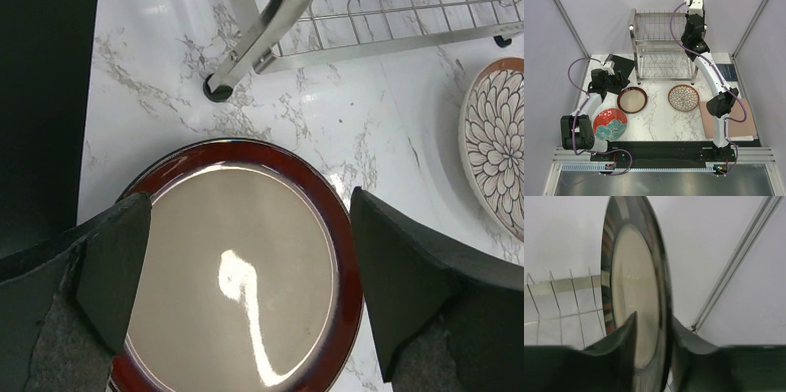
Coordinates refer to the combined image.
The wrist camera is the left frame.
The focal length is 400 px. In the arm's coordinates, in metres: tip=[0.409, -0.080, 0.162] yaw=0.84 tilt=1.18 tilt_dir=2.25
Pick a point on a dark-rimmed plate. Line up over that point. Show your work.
Dark-rimmed plate: pixel (238, 312)
Where the gripper would land: (180, 229)
Offset right in the picture ≈ 0.047 m
Offset up in the picture ≈ -0.057 m
Picture right, in the arm's axes = (cos(yaw), sin(yaw)) = (cos(0.84), sin(0.84)) = (0.667, 0.745)
Picture up, in the arm's axes = (-sin(yaw), cos(yaw)) = (-0.745, 0.667)
Move = offset right × picture right + offset up × picture up = 0.047 × (0.667, 0.745) + (-0.057) × (-0.745, 0.667) = (0.074, -0.003) m
Goal = tip + move = (0.409, -0.080) + (0.074, -0.003) = (0.483, -0.083) m
Length of the move = √(0.074² + (-0.003)²) = 0.074 m
Lined up to begin with (within 0.02 m)? 0.074 ≥ 0.02, so no
